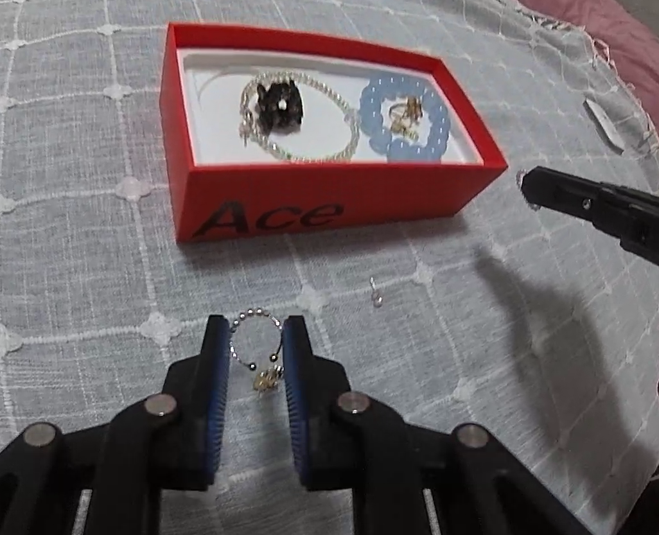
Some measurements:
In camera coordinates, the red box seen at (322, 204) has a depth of 17.9 cm.
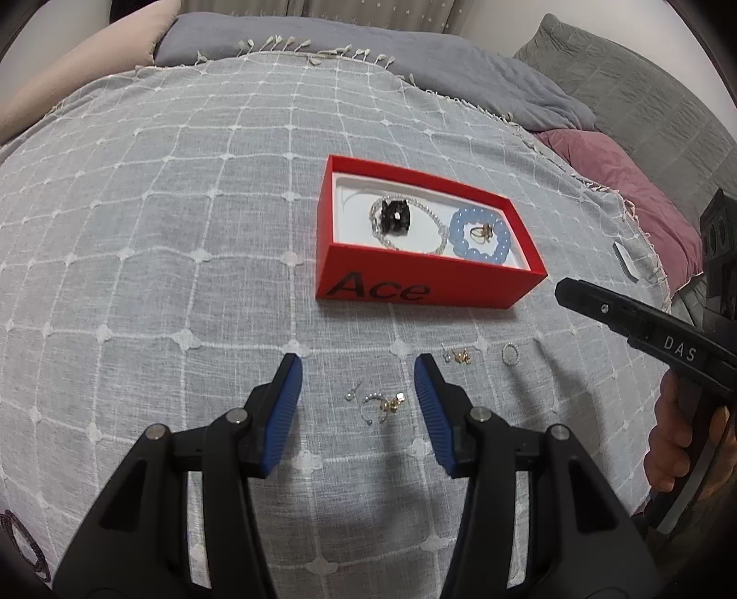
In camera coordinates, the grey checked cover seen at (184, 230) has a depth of 19.6 cm.
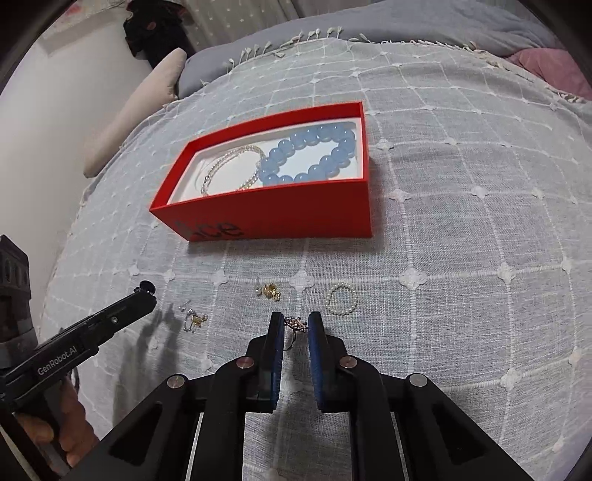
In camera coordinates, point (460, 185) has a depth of 14.2 cm.
